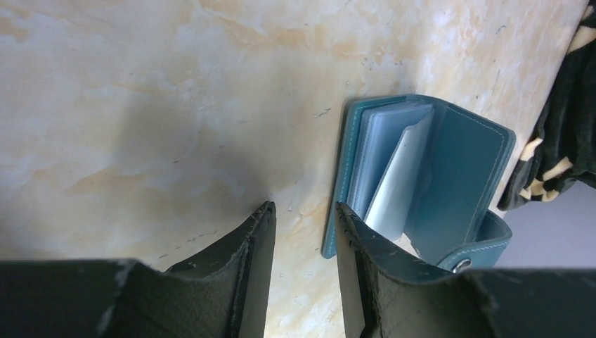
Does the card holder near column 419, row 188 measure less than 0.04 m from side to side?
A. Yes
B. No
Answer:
B.
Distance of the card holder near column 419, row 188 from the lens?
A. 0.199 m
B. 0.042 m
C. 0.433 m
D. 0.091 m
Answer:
A.
